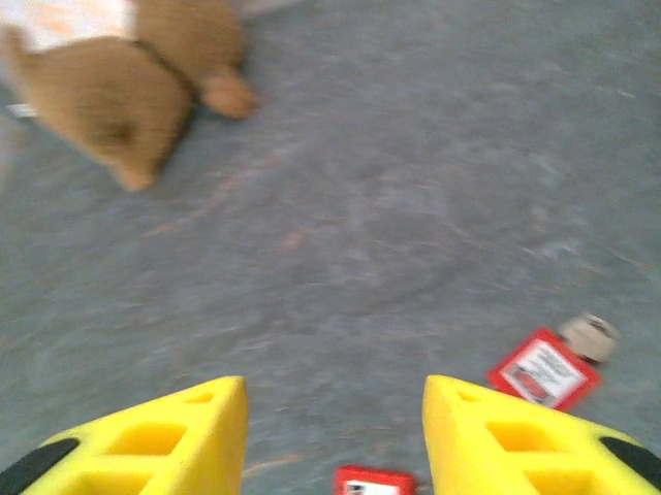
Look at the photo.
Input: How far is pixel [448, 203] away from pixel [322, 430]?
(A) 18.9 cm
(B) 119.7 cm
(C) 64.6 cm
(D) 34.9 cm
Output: A
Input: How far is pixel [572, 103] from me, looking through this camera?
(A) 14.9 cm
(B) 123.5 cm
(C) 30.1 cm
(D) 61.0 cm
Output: C
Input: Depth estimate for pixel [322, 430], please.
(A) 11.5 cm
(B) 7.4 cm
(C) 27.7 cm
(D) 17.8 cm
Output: C
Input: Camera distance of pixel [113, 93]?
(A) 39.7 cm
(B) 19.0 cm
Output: A
